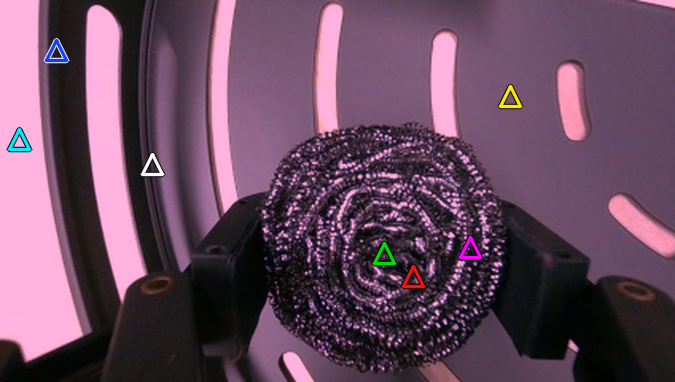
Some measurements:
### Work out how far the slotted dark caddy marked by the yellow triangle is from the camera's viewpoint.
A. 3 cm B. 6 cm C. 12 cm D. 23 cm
C

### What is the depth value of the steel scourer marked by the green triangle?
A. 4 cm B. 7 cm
B

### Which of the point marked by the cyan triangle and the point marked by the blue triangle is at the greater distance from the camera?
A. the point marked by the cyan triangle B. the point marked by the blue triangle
A

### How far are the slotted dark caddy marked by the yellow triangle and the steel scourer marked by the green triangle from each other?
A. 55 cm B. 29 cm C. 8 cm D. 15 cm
C

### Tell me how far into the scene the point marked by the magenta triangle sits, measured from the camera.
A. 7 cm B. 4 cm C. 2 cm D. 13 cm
A

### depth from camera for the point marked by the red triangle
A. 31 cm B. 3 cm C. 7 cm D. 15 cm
C

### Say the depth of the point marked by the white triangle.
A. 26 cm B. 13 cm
B

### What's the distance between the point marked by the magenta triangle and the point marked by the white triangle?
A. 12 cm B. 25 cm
A

